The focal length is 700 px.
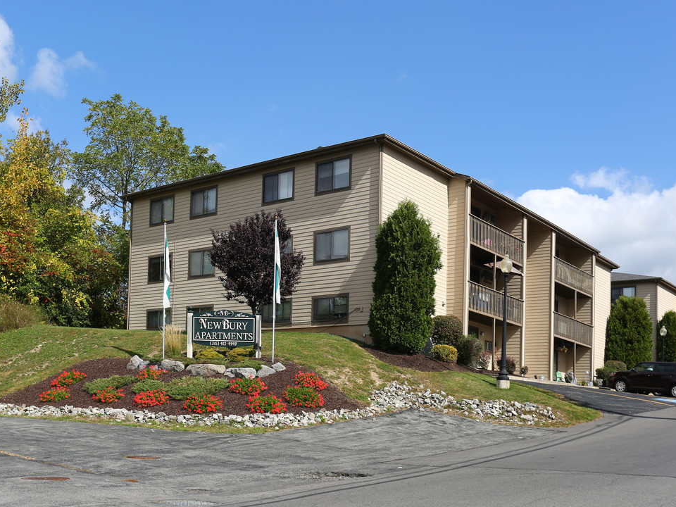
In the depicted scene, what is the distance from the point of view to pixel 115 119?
46.1 meters

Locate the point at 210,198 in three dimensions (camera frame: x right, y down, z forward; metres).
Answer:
(-5.98, -2.60, 32.98)

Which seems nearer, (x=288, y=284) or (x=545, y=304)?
(x=288, y=284)

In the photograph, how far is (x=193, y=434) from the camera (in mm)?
14678

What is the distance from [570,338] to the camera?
37726mm

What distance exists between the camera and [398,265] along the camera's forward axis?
81.0ft

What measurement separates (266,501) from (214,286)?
930 inches

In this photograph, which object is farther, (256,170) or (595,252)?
(595,252)

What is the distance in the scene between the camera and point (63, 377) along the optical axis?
19531mm

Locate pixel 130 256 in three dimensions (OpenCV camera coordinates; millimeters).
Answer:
(-10492, 159, 35536)

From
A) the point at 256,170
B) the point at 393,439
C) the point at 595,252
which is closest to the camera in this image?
the point at 393,439

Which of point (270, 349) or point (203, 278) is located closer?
point (270, 349)

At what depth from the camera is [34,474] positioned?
9582mm

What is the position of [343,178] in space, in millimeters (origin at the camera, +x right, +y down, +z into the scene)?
(243, -3042, 28374)

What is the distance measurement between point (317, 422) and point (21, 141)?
26980mm

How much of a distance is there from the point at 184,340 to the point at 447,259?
1305 centimetres

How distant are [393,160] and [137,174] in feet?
83.2

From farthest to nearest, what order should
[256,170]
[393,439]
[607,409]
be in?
[256,170] > [607,409] > [393,439]

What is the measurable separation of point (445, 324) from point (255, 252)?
830 centimetres

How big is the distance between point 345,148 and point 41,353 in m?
13.5

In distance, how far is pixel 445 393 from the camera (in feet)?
66.0

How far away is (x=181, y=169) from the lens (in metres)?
47.1

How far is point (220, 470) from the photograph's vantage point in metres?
11.1
